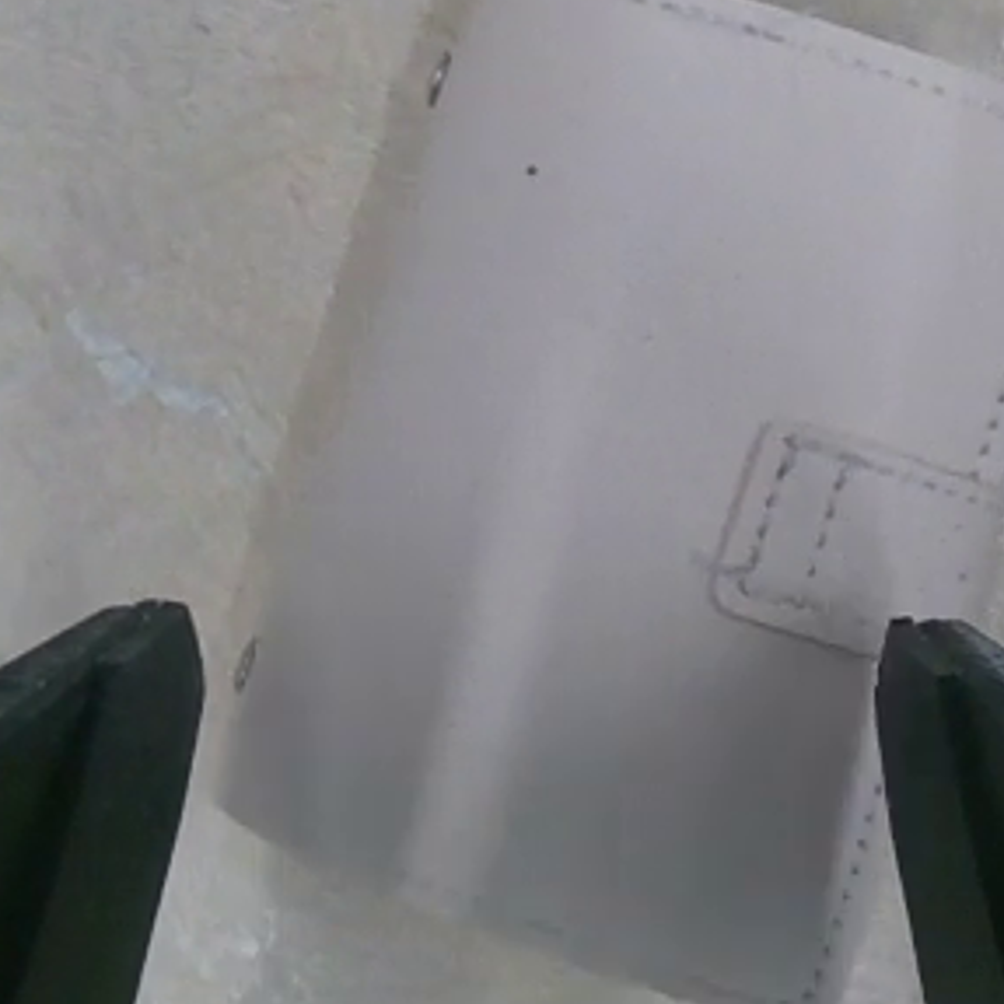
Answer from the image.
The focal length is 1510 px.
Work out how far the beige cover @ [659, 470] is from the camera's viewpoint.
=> 16.1 cm.
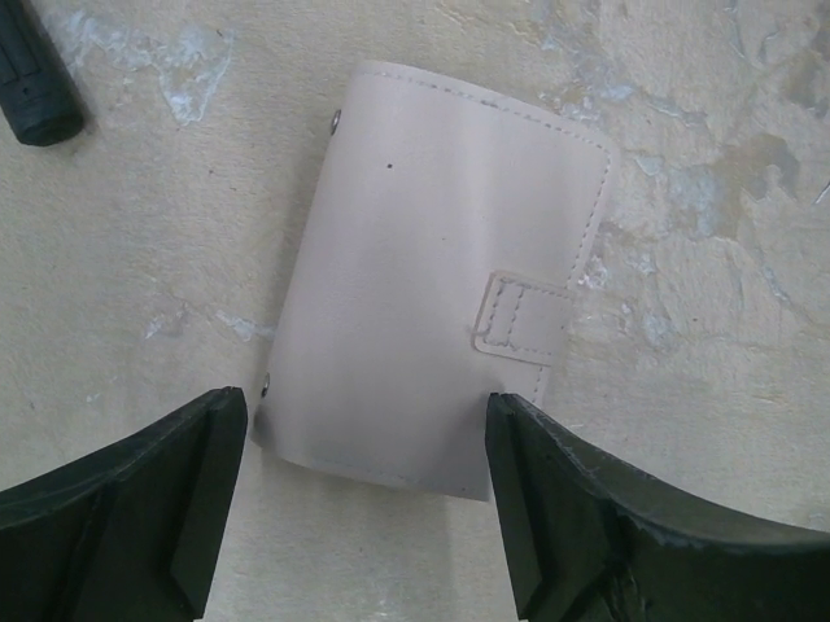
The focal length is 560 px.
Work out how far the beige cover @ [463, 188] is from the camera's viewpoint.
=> 14.3 cm.
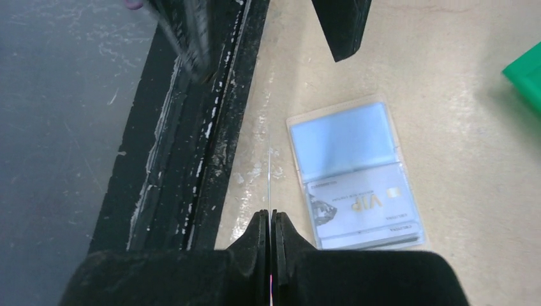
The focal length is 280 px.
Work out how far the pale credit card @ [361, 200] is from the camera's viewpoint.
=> 25.6 cm.
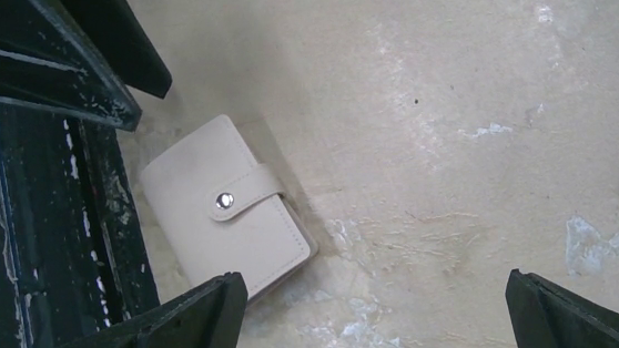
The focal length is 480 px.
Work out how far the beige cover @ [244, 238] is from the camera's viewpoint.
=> 27.4 cm.
